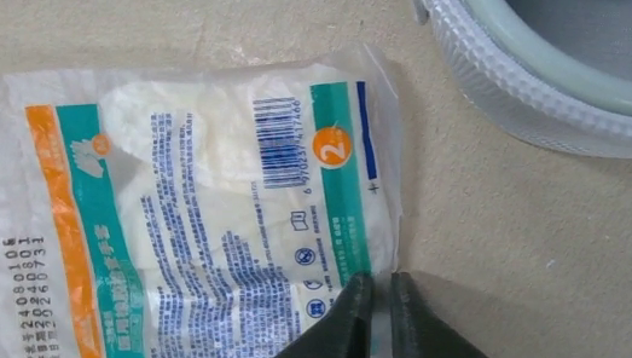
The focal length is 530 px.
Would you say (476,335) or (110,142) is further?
(110,142)

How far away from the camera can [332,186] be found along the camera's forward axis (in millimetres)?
148

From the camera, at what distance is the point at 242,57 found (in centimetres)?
15.8

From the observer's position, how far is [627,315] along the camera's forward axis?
0.436 feet

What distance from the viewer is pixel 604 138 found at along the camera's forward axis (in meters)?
0.06

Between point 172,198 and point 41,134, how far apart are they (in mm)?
49

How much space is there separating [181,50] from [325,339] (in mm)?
104

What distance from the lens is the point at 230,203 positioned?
155mm

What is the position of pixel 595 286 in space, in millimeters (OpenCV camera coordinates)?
(77, 29, 135)

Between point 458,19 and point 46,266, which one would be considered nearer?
point 458,19

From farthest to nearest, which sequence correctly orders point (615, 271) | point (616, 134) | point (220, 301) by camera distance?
point (220, 301)
point (615, 271)
point (616, 134)

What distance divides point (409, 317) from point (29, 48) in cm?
14.4

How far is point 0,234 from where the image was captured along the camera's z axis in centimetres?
18.3

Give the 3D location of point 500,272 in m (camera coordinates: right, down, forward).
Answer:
(0.052, 0.026, 0.142)

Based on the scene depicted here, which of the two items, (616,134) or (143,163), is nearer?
(616,134)

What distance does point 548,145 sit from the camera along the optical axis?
0.433 feet

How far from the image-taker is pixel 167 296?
165 mm

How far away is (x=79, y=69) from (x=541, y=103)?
15.0 cm

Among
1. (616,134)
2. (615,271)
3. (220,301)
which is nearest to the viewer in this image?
(616,134)

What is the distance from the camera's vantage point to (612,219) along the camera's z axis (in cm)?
13.3

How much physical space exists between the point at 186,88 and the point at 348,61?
47mm

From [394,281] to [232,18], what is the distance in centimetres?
8.7

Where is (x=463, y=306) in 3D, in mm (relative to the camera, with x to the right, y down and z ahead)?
(42, 37, 145)
